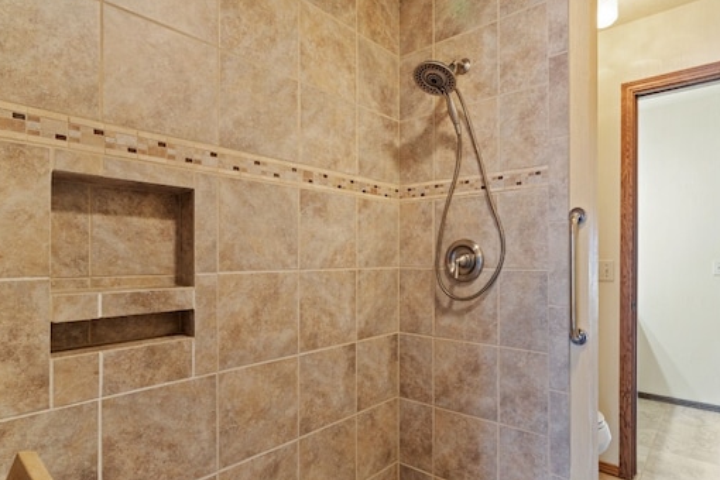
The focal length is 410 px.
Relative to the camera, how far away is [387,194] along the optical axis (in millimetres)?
1842

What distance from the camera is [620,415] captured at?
6.86 ft

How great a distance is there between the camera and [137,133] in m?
1.12

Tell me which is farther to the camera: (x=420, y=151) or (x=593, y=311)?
(x=420, y=151)

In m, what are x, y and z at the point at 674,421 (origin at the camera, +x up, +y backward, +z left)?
(-1.37, -2.85, -2.37)

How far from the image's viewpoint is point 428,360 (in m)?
1.76

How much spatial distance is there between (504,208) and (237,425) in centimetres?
122

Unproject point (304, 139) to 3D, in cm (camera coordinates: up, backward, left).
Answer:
(36, -151, 19)

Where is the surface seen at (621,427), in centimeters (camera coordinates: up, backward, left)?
(-102, -208, -143)

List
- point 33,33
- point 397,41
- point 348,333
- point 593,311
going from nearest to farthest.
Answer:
point 33,33 → point 593,311 → point 348,333 → point 397,41

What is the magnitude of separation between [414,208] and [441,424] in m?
0.95

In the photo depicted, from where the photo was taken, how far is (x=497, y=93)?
161cm

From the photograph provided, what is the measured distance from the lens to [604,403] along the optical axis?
6.99 feet

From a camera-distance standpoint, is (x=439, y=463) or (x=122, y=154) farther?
(x=439, y=463)

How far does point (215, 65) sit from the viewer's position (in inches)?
49.9

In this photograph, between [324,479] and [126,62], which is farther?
[324,479]

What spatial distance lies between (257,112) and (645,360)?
3.79 metres

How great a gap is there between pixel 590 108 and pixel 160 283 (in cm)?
151

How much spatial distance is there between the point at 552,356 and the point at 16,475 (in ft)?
4.85

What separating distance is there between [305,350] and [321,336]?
0.28 feet

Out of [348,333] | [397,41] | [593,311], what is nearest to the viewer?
[593,311]

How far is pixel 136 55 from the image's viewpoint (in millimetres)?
1118

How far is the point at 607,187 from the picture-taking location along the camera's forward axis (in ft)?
7.38
